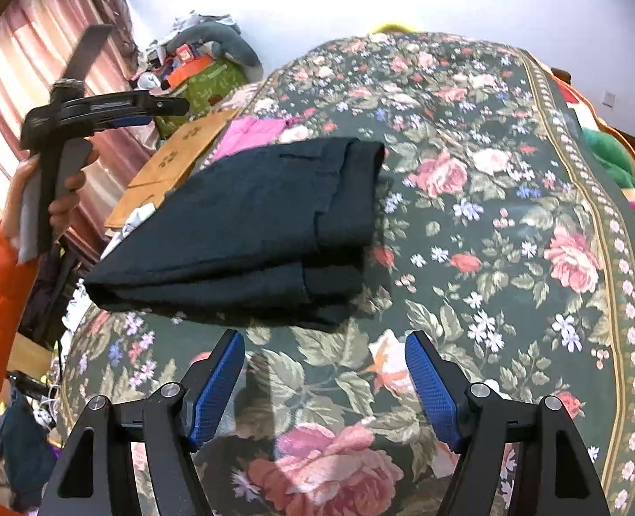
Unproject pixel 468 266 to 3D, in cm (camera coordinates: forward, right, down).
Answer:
(17.9, 11.0, 0.6)

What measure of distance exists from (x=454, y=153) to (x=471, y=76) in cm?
30.7

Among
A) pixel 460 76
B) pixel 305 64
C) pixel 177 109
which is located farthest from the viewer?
pixel 305 64

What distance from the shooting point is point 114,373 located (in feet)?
0.462

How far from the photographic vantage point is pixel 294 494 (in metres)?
0.083

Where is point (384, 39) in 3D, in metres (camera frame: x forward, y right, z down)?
(0.557, 0.177, -0.603)

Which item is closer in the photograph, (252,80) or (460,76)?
(460,76)

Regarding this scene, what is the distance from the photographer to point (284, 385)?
122 millimetres

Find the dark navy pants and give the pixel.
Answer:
(252, 227)

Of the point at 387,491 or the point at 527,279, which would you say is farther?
the point at 527,279

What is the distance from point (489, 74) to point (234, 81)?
159.4 cm

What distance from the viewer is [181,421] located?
0.204 ft

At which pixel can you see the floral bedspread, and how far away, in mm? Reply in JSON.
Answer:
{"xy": [486, 249], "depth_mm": 183}

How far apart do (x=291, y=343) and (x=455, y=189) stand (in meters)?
0.214

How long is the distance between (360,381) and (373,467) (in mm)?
45

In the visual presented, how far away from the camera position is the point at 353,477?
0.087 m

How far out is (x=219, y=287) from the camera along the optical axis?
0.471 feet

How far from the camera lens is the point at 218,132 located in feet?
2.399

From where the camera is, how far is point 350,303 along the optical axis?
157 mm
